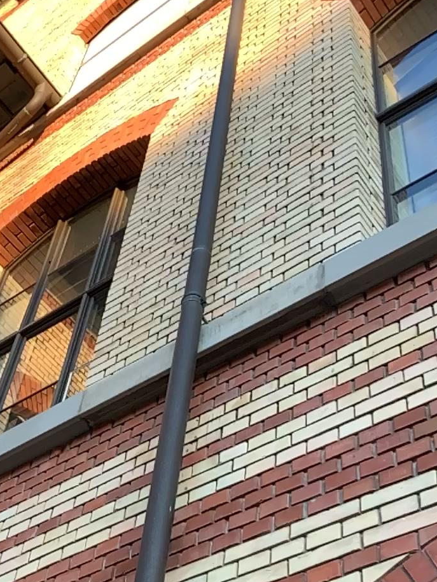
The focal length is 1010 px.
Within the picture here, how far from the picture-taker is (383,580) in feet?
9.34

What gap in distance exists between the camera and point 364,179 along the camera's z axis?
4.84 meters

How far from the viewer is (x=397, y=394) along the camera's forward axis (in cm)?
342

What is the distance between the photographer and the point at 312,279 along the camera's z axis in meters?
4.11

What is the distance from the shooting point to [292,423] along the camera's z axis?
3642 mm

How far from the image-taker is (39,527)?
421 centimetres

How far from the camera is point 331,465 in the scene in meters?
3.35

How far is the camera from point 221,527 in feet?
11.2

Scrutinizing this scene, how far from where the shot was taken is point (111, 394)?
460 cm
